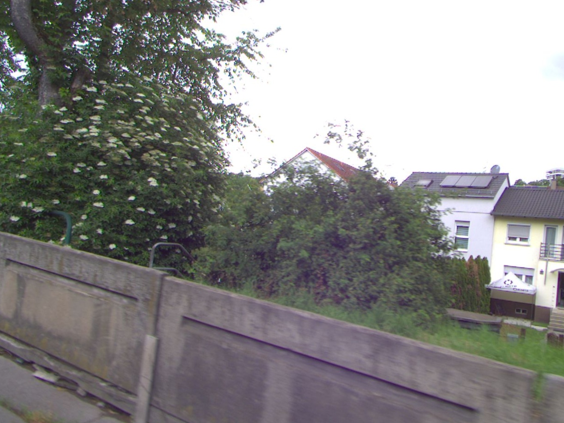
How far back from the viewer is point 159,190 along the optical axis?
8969mm

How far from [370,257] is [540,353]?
52.6 ft

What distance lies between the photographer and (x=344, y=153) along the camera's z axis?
6.68 m

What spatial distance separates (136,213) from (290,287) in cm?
410

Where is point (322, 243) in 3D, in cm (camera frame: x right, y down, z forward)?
(60, 45, 663)

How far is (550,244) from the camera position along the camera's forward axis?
2783 cm

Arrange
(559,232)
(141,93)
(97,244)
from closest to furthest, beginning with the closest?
(97,244) < (141,93) < (559,232)

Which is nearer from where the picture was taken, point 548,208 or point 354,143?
point 354,143

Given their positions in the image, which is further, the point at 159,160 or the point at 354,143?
the point at 159,160

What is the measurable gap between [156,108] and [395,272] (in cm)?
631

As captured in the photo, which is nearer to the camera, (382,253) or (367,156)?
(382,253)

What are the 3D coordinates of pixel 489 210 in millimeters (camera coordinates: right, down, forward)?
(14311, -109, 29985)

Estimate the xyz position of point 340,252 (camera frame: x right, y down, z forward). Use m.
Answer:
(0.84, 0.57, 6.42)

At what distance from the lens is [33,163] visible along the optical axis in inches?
335

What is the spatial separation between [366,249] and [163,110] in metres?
6.10

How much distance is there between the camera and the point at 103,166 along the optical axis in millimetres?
8860

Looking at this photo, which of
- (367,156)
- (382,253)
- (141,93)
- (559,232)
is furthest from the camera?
(559,232)

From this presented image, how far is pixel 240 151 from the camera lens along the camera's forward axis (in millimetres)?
14522

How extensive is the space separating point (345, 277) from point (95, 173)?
18.0 ft

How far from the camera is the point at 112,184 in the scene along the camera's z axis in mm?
8777

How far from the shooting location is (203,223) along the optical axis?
33.7 feet

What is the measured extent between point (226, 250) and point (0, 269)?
3.53 meters

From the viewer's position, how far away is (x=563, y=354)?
1426cm
